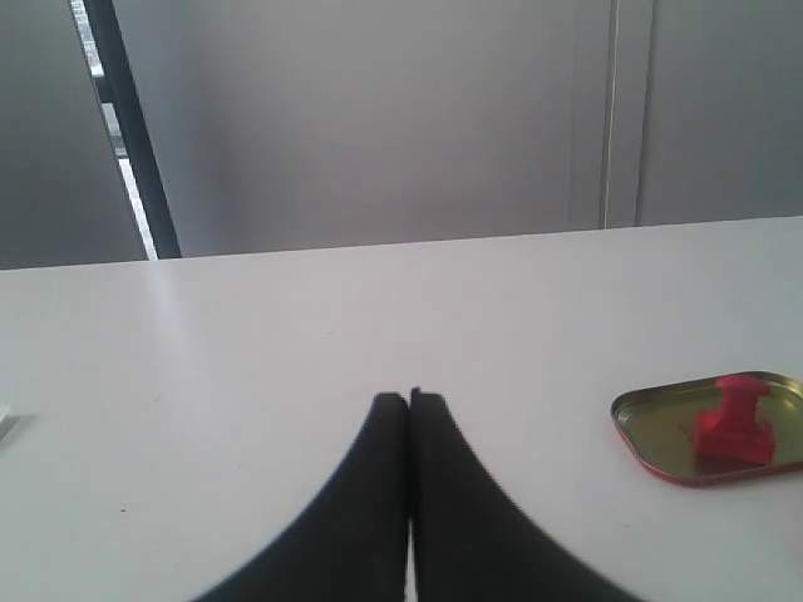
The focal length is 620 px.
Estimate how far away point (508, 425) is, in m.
0.420
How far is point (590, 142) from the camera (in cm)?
88.2
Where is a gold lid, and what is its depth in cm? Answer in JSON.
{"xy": [653, 433], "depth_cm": 39.8}
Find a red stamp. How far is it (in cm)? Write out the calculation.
Pixel: (734, 423)
Edge pixels: (733, 462), (738, 374)
Size in pixels = sqrt((738 - 733)^2 + (462 - 374)^2) = 88 px
True size: about 5.5 cm
Distance = focal length * true size / size in pixels = 620 * 5.5 / 88 = 38.8 cm
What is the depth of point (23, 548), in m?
0.353
